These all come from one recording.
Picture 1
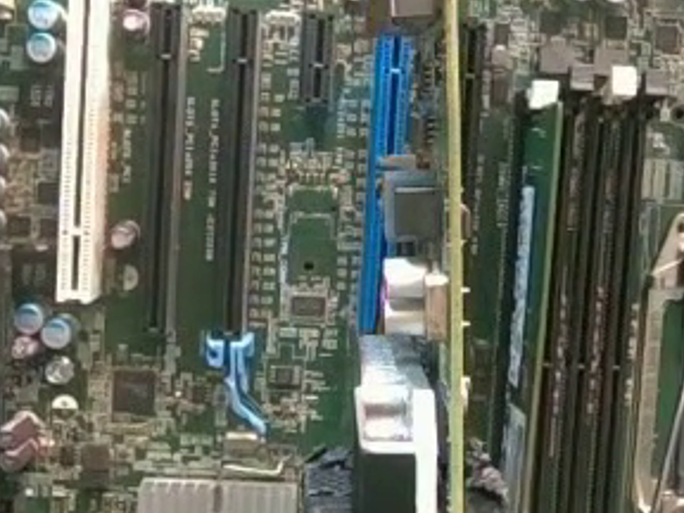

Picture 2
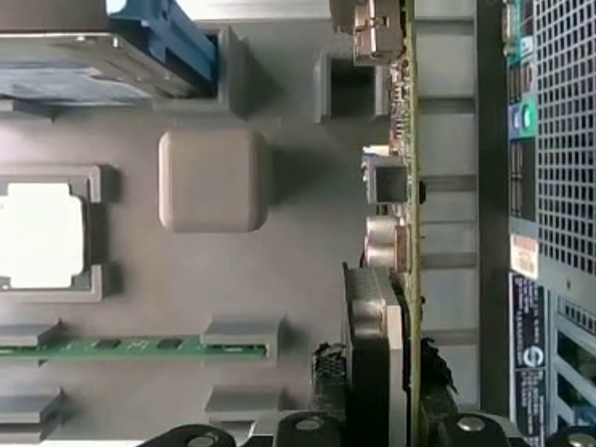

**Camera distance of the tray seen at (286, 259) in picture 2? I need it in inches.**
Roughly 12.7 in

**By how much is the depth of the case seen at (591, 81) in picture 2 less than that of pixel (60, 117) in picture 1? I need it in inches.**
1.9 in

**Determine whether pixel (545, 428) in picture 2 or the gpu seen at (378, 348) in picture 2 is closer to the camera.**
The gpu seen at (378, 348) in picture 2

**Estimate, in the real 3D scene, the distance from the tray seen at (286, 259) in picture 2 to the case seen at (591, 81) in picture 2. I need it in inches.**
Roughly 6.7 in

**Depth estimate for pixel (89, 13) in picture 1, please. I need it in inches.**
Roughly 9.5 in

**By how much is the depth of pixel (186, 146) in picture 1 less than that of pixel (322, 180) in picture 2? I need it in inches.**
2.4 in

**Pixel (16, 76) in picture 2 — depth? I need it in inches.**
Roughly 8.9 in

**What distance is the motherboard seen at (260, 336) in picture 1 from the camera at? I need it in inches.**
Roughly 10.5 in

